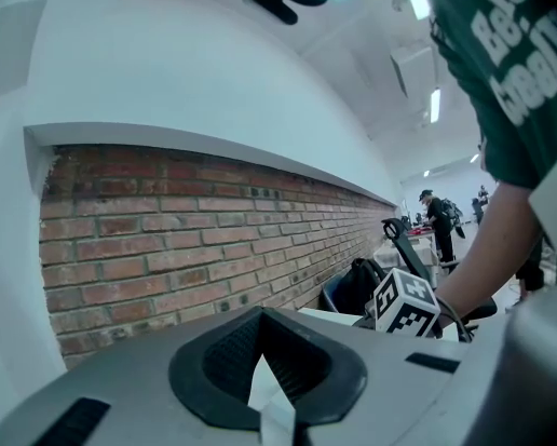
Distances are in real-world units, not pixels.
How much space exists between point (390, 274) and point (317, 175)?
32.05 inches

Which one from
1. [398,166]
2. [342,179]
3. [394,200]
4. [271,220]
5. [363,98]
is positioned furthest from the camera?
[398,166]

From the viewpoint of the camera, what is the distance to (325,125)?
1.128m

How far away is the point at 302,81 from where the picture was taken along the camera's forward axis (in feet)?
3.766

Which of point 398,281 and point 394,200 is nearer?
point 398,281

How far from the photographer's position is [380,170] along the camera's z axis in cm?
257.9

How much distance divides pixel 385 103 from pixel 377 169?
1.300 m

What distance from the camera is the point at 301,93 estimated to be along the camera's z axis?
3.358ft

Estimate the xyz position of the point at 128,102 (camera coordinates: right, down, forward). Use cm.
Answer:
(-37.2, -32.4, 26.2)

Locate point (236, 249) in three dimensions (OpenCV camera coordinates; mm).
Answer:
(-149, 97, 566)

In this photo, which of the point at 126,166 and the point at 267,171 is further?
the point at 267,171

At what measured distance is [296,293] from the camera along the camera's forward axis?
28.75 inches

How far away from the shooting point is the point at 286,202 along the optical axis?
0.825m

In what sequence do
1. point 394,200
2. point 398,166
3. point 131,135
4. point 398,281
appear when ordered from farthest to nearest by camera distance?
point 398,166 → point 394,200 → point 131,135 → point 398,281

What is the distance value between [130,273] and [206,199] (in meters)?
0.335

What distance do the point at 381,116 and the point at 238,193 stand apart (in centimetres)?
340.2

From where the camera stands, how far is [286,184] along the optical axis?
85.8 centimetres

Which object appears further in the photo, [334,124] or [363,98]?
[363,98]

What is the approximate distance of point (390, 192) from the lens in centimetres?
282.2

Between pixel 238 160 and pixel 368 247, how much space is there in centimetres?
159.0

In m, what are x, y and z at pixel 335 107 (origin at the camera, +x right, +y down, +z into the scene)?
(0.642, -1.256, 1.562)

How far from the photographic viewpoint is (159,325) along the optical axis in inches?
12.88

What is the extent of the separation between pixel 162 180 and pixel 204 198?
150 mm
